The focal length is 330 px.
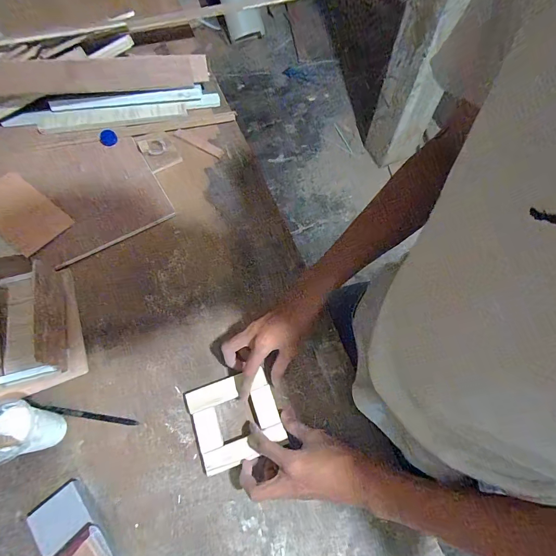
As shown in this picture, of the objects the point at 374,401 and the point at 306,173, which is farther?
the point at 306,173

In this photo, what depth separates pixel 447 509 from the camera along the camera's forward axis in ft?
1.109

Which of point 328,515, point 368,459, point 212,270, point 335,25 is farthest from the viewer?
point 335,25

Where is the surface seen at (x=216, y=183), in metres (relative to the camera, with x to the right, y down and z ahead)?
(-0.121, -0.185, 0.653)

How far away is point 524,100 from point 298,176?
1620mm

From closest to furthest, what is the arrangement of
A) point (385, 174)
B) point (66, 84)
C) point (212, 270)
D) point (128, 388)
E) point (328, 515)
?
1. point (328, 515)
2. point (128, 388)
3. point (212, 270)
4. point (66, 84)
5. point (385, 174)

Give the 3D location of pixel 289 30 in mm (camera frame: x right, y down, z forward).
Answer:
(74, -1565, 2103)

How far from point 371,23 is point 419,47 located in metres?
1.379

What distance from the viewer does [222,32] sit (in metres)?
1.938

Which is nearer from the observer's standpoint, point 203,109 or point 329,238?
point 203,109

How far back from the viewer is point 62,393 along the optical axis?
0.491 metres

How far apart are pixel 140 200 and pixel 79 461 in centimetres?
43.8

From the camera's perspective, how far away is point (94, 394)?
49.3 centimetres

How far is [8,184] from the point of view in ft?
2.087

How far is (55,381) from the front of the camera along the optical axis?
0.499m

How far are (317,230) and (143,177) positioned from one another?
107.4 centimetres

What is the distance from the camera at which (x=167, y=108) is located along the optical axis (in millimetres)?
723

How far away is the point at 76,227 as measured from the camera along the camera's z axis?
0.610 m

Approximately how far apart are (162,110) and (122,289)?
16.36 inches

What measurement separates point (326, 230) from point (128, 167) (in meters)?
1.090

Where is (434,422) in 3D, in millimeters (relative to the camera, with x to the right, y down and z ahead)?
(163, 150, 346)

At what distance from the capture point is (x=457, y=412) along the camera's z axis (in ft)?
1.089

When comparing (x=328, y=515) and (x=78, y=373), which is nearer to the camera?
(x=328, y=515)
